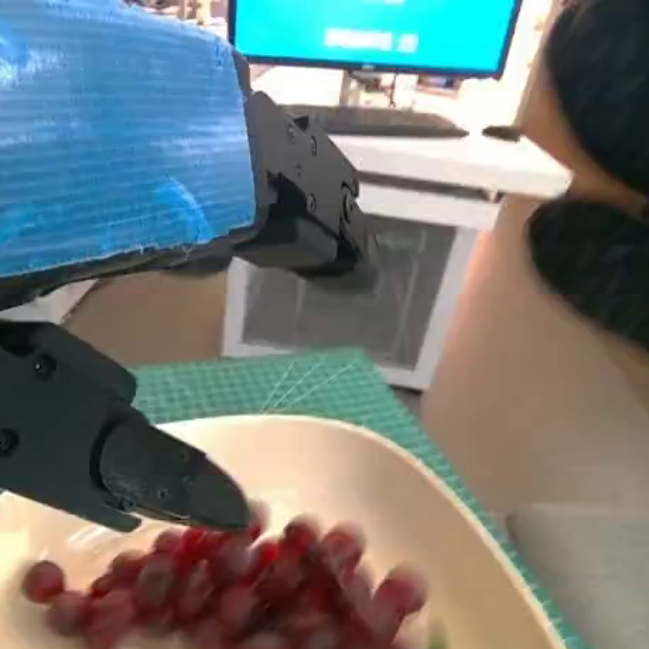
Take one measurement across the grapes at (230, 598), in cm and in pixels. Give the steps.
Actual span ≈ 16.8 cm
Opposite edges: (26, 598), (424, 598)
Span in the image = 424 - 26 = 398 px
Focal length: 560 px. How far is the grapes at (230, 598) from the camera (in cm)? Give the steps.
Distance from the camera = focal length × actual span / span in the image = 560 × 16.8 / 398 = 23.6 cm
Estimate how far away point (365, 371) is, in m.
0.456
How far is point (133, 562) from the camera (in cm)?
24.1
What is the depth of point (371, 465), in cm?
30.1
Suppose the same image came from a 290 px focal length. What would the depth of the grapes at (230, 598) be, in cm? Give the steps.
Distance from the camera = focal length × actual span / span in the image = 290 × 16.8 / 398 = 12.2 cm
